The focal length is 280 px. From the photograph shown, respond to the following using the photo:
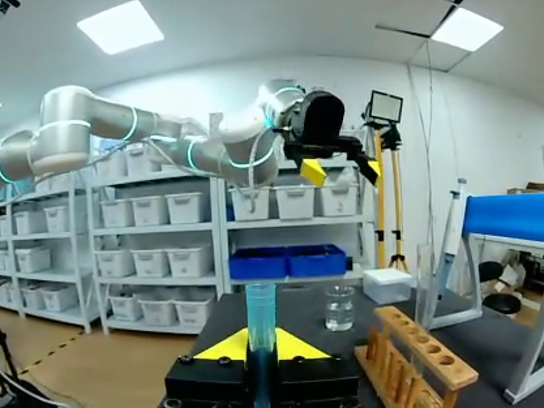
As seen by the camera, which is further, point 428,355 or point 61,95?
point 61,95

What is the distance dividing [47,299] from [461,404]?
323.2 cm

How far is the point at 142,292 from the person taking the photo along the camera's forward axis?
7.243 feet

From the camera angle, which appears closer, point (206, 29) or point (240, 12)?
point (240, 12)

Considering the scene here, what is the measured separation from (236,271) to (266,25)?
2077mm

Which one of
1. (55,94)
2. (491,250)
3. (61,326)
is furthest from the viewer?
(491,250)

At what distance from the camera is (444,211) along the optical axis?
2488mm

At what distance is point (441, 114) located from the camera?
2547mm

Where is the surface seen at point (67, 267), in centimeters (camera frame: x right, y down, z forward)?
(-235.7, 67.5, 246.5)

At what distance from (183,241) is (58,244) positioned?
66.05 inches

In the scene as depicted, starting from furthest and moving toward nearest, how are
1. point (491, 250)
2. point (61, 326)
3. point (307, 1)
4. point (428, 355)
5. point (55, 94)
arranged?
point (491, 250) > point (61, 326) > point (307, 1) > point (55, 94) > point (428, 355)

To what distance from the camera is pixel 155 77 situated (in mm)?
2620

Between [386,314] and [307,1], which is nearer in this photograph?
[386,314]

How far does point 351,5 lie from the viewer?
1734 mm

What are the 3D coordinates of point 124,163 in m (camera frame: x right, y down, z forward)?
(-1.233, -0.366, 2.074)

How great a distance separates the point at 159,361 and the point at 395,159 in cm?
241.4

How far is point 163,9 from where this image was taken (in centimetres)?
164.6

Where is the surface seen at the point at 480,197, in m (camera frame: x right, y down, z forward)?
(0.371, -0.022, 0.387)

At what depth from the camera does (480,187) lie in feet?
8.20

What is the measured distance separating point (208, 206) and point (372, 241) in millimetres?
1489

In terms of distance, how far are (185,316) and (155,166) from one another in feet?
4.01

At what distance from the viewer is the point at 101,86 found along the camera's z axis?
8.644ft

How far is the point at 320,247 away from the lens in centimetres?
240.8
